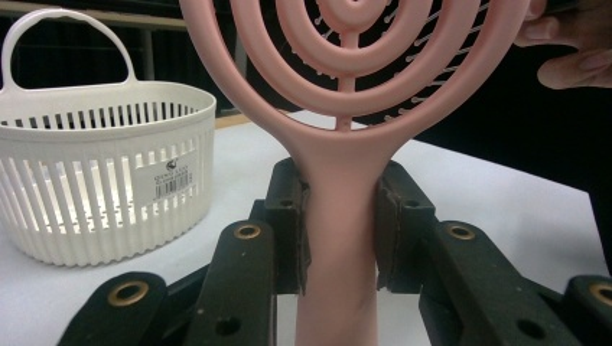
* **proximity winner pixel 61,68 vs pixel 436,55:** Pixel 436,55.
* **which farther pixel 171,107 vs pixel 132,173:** Pixel 171,107.
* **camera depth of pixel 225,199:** 0.316 m.
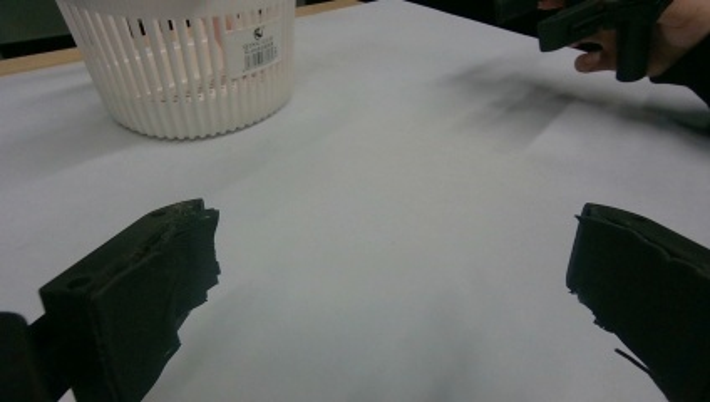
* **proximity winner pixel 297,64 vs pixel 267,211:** Pixel 267,211.
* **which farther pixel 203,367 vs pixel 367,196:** Pixel 367,196.
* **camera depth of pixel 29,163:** 0.228 m.
